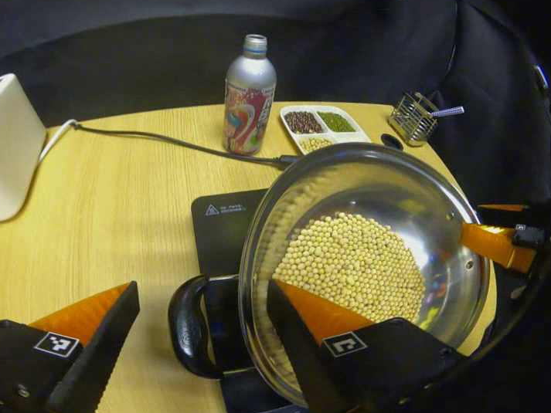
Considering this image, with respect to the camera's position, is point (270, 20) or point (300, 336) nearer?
point (300, 336)

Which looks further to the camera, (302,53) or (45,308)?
(302,53)

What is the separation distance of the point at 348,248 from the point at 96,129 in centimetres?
42.9

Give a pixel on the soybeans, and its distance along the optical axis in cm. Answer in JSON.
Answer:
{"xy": [349, 265], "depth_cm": 21.4}

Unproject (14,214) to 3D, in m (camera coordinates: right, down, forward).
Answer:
(-0.359, 0.028, 0.202)

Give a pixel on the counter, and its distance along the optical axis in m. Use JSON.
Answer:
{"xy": [102, 211], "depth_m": 0.252}

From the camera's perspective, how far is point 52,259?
19.9 cm

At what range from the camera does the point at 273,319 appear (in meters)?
0.145

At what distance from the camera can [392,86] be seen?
1.908 ft

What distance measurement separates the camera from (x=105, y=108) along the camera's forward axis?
0.380 meters

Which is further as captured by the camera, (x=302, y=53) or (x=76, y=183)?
(x=302, y=53)

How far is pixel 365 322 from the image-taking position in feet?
0.359

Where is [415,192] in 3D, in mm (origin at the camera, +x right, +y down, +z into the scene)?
(156, -12, 242)

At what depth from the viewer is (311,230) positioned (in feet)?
0.739

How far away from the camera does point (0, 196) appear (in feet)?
0.533

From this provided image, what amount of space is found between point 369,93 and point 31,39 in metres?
0.829

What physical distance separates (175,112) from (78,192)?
0.235m

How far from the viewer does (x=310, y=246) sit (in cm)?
21.6

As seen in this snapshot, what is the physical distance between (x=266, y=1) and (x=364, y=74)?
0.332m

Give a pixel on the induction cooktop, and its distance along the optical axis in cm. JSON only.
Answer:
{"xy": [226, 227], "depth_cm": 22.8}
